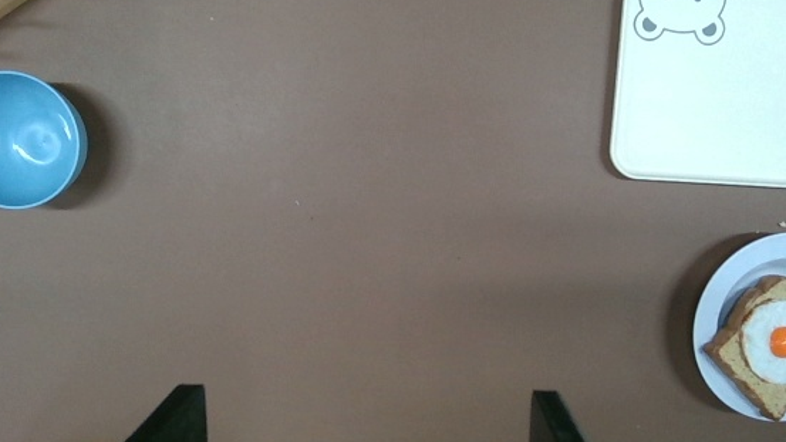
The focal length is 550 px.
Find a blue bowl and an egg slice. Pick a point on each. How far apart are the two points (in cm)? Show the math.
Blue bowl: pixel (16, 138), depth ≈ 56.9 cm
Egg slice: pixel (776, 333), depth ≈ 60.7 cm
Gap in the image plane ≈ 84.5 cm
Depth gap = 60.7 − 56.9 = 3.8 cm
Straight-line distance = √(gap in the image plane² + depth gap²) = √(84.5² + 3.8²) = 84.6 cm
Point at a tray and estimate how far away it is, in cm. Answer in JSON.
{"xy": [735, 84], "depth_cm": 61.8}
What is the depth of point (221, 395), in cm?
62.4
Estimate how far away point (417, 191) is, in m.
0.613
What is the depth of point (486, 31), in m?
0.600
